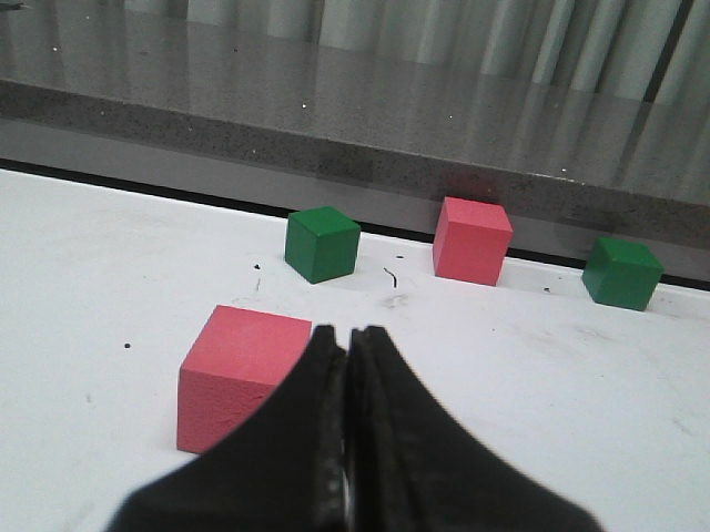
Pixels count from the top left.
**Camera distance of the spot at pixel (692, 437)?**
372 millimetres

**How far is the spot at pixel (294, 266) from me, looking through this camera?**
488 millimetres

**distance from camera to the spot at pixel (93, 216)?**
523 millimetres

**i need the depth for the spot at pixel (369, 462)**
81 millimetres

**Which sits closer to the camera, the spot at pixel (602, 511) or the spot at pixel (385, 54), in this frame?**
the spot at pixel (602, 511)

**Tell me the distance from the viewpoint to the spot at pixel (179, 163).**
574 millimetres

**Find the distance between the spot at pixel (369, 462) and the spot at pixel (385, 54).**
1126 millimetres

